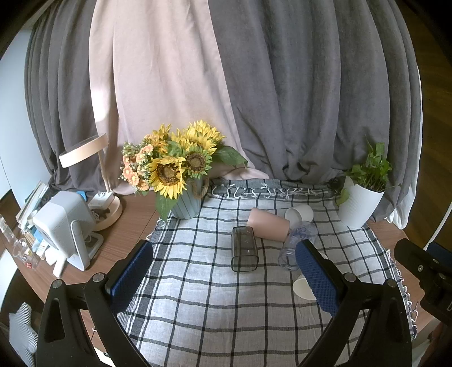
<question>Suppose a pointer is wrongly resting on the pink cup instead of the white potted plant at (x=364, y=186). To fix it, should it slide right or left in the picture?</question>
<answer>right</answer>
<question>Suppose the pink cup gets packed so it sits right over the lamp. In the photo, does the pink cup move right or left?</question>
<answer>left</answer>
<question>From which side of the photo should a sideways-moving cover start so that the white potted plant stays visible longer than the lamp, right or left?</question>
<answer>left</answer>
